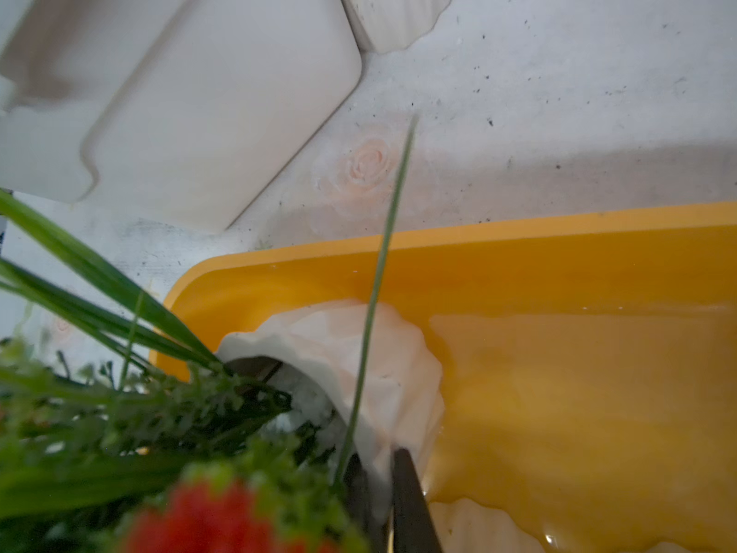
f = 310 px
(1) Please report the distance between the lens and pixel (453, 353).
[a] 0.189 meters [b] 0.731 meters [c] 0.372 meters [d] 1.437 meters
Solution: a
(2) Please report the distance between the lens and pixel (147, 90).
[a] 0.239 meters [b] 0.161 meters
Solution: b
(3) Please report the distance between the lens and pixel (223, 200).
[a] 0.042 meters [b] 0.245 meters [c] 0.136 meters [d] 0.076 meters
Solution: b
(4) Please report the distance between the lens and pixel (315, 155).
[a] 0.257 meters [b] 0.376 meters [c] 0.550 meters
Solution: a
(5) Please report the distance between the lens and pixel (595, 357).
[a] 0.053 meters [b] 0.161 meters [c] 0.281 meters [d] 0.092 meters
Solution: b
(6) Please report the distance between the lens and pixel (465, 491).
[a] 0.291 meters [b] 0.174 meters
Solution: b
